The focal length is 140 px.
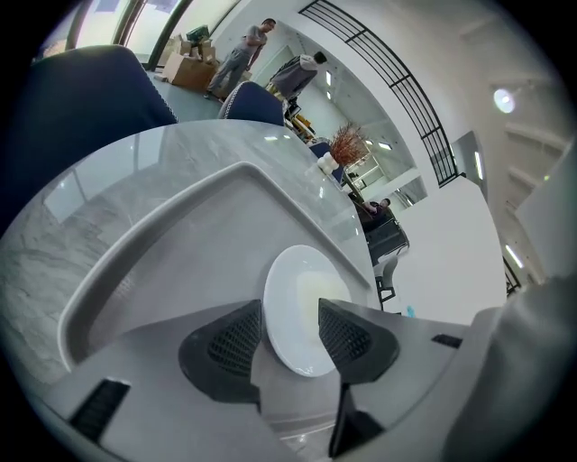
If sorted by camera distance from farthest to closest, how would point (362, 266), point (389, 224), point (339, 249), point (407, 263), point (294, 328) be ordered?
point (389, 224) > point (407, 263) > point (362, 266) > point (339, 249) > point (294, 328)

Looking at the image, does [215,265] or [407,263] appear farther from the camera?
[407,263]

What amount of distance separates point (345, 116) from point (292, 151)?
579.8 centimetres

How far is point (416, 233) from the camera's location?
8.028 feet

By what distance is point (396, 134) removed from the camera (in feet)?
8.117

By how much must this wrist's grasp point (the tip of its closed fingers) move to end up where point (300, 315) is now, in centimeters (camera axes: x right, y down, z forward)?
(0.2, 3.4, 2.0)

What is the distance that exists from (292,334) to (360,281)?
21.5 centimetres

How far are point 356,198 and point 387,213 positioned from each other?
0.941 m

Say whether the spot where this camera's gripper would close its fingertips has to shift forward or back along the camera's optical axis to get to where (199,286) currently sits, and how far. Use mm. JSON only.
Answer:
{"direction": "back", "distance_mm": 25}

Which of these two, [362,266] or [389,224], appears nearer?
[362,266]

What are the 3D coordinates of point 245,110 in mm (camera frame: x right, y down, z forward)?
(-143, -382, 330)

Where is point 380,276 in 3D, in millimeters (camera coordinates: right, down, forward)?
(761, 378, 1023)

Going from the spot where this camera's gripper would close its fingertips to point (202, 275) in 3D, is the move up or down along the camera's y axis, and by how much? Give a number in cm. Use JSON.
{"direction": "up", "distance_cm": 2.1}

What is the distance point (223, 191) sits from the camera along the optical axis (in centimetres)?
13.3

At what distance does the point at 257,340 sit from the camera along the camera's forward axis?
95mm

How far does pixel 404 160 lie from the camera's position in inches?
113.17

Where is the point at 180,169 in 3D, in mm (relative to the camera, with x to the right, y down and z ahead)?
(-125, -72, 121)

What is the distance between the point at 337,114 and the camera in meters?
4.048

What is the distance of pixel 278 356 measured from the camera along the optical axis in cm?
10.5

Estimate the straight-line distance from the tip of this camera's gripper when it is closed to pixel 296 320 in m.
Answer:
0.040

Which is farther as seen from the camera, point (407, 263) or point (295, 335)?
point (407, 263)

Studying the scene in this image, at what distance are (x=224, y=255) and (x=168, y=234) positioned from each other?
1.87 inches

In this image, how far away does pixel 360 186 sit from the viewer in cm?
459.5

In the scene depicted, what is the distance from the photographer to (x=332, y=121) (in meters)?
4.286

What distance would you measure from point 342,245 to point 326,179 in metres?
0.361

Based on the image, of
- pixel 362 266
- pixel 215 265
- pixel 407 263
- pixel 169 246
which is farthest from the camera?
pixel 407 263

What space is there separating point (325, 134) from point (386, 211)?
4.112 m
